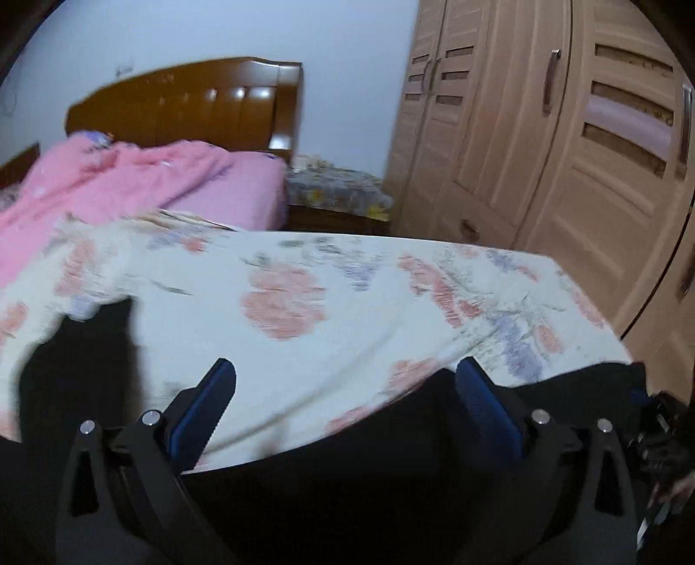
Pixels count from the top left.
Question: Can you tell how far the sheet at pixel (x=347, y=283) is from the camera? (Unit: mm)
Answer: 300 mm

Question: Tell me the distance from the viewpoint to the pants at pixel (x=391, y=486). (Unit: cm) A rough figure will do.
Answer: 13 cm

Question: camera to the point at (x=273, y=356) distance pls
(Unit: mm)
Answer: 212 mm

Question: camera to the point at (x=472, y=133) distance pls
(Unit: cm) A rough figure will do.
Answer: 78 cm

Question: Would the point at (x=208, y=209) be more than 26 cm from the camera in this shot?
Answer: Yes

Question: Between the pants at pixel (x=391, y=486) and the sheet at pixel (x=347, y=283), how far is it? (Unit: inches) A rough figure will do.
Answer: 8 in

